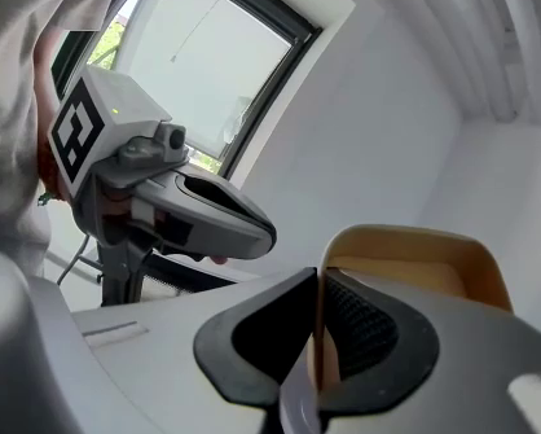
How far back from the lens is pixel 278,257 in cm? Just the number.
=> 78.7
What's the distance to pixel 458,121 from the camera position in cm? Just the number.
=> 75.6
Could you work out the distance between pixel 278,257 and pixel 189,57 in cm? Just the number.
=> 101.5
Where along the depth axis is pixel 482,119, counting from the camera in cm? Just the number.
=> 63.1
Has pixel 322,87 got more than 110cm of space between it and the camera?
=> no
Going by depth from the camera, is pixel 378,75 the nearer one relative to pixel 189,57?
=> yes
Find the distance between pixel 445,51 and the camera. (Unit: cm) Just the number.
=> 45.6
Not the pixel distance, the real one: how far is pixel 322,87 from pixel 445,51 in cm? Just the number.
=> 73.4
